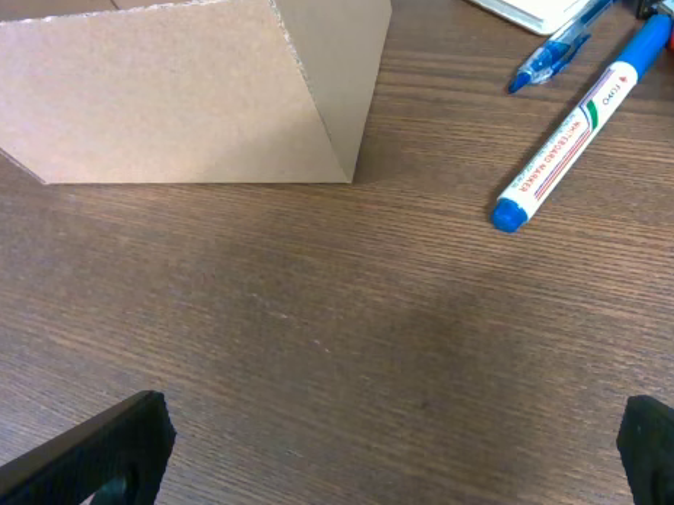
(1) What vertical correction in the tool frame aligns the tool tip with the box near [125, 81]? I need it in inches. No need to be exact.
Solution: up: 2 in
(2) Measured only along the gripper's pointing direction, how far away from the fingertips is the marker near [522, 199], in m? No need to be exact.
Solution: 0.11 m
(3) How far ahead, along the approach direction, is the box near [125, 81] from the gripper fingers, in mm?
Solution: 125 mm
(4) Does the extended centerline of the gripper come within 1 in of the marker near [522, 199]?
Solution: nope
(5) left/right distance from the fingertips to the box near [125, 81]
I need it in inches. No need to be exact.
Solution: left: 4 in
